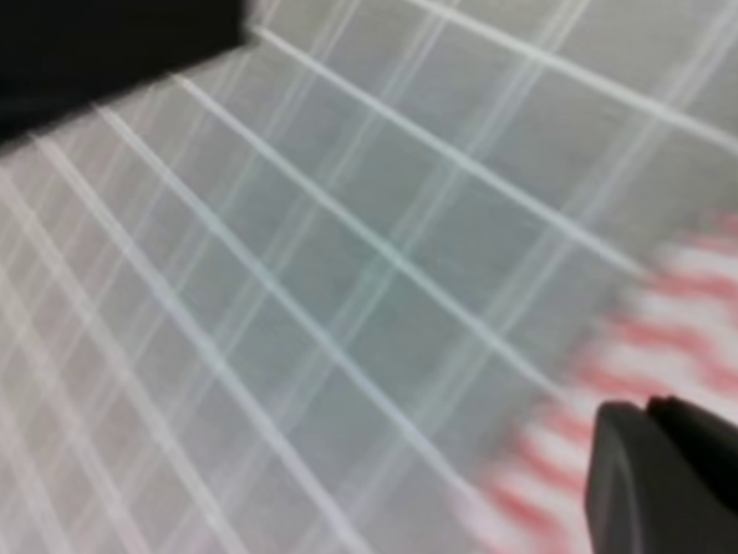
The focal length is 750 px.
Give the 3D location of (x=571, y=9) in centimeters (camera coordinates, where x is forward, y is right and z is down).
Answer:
(23.2, 6.0, -8.0)

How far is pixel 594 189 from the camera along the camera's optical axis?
8.41 inches

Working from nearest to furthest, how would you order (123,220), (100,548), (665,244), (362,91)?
1. (665,244)
2. (362,91)
3. (100,548)
4. (123,220)

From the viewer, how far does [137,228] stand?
0.35 m

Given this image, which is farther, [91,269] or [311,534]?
[91,269]

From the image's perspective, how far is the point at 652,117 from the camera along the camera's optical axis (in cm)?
20.8

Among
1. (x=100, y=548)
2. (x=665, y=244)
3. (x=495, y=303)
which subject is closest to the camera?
(x=665, y=244)

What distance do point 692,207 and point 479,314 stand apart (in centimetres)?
6.4

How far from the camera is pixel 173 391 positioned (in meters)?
0.31

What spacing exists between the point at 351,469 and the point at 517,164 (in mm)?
109

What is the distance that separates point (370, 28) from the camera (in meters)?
0.28

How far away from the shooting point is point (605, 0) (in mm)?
225

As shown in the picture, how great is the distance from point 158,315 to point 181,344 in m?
0.02

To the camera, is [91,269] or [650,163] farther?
[91,269]

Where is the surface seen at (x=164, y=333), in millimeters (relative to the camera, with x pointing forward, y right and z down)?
(320, -87, 24)

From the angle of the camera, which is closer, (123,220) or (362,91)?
(362,91)

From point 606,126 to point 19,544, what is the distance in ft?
1.04

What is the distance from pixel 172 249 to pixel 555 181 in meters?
0.18

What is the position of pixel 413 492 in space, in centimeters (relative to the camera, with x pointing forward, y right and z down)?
(22.6, 1.3, 6.5)

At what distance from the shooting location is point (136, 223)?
0.35 metres

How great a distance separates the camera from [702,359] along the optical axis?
18.4 cm

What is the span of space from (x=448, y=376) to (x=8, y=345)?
0.28 m

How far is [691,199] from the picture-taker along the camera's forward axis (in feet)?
0.65
